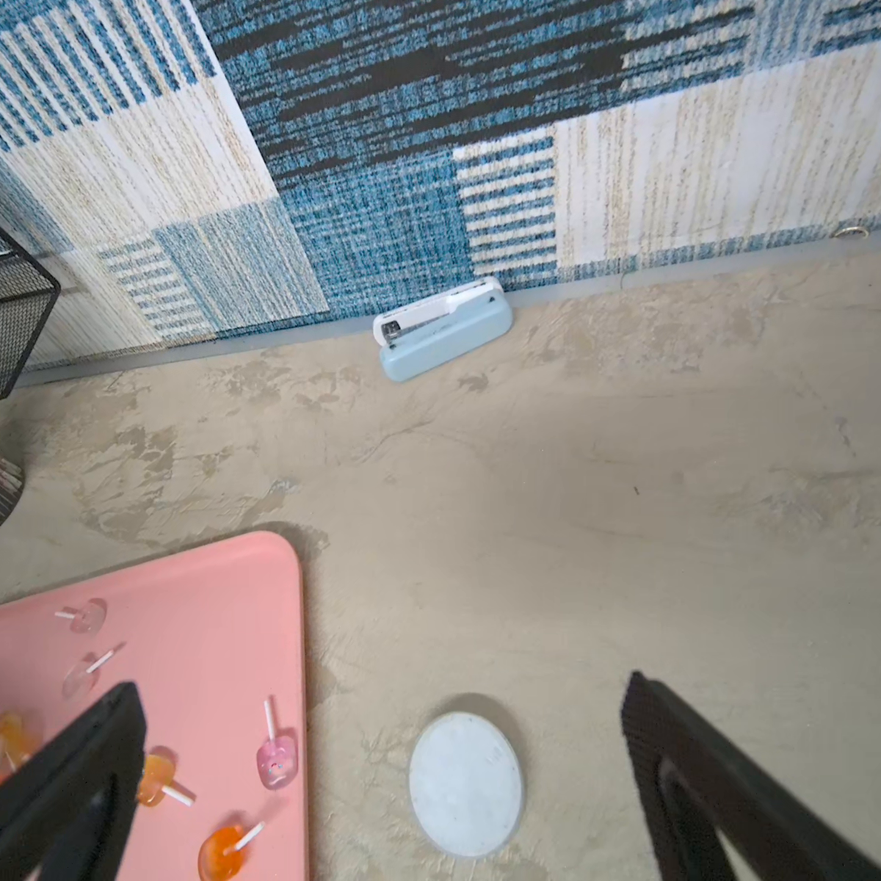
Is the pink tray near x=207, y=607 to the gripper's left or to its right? I'd say left.
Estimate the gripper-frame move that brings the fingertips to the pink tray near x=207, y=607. Move the gripper 12.3 cm left, 15.7 cm down and 18.6 cm forward.
